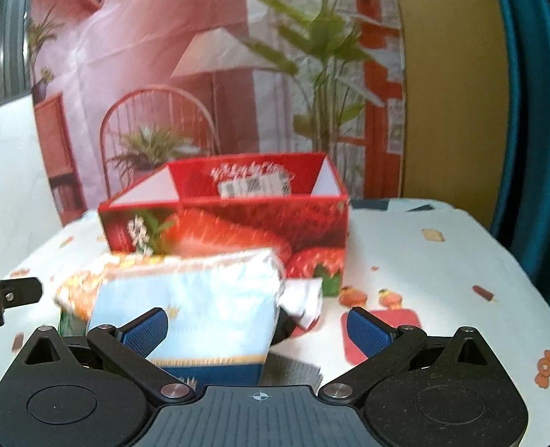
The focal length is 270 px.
Query: How much greater is the camera distance to the surface at (321, 71) than to the surface at (262, 227)? Give it in meters.
Result: around 0.340 m
Query: how far past the surface at (69, 296) is the surface at (368, 283), depth-wise
Give it in meters.
Result: around 0.108 m
Query: Between the surface at (372, 310) and the surface at (408, 278), which is nearer the lens?
Result: the surface at (372, 310)
Query: How far is the surface at (372, 310) away from the surface at (69, 296)? Give it in meters.
Result: around 0.360 m
Query: Say the depth of the surface at (246, 212). Give it in meters.
Result: around 0.297 m
